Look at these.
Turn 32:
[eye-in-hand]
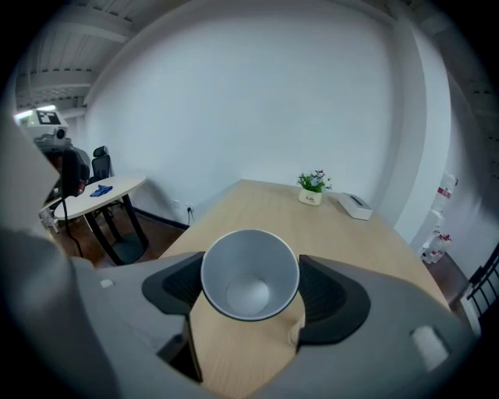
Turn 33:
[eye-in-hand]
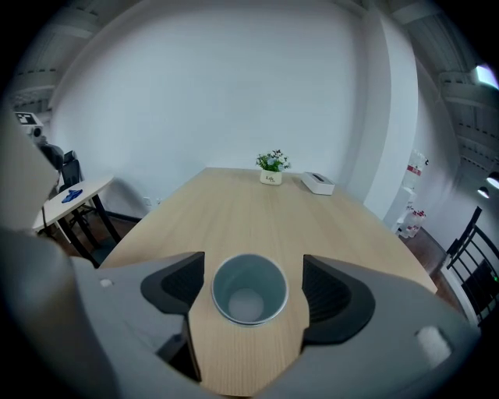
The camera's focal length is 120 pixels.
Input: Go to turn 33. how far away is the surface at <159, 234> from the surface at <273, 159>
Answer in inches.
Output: approx. 22.5 inches
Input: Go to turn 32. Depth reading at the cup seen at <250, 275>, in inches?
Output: approx. 4.3 inches
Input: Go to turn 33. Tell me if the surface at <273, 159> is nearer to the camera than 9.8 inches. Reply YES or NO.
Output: NO
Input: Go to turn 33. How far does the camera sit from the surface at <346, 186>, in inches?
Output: approx. 37.6 inches
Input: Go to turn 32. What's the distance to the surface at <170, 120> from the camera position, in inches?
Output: approx. 33.2 inches
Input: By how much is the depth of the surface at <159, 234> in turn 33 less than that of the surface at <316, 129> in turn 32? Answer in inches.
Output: 15.2 inches
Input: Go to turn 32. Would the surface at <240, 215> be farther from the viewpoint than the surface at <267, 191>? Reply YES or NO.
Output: NO
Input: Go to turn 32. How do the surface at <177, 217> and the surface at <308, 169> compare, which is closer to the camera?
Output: the surface at <308, 169>
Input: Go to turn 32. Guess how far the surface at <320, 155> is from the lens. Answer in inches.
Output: approx. 29.5 inches
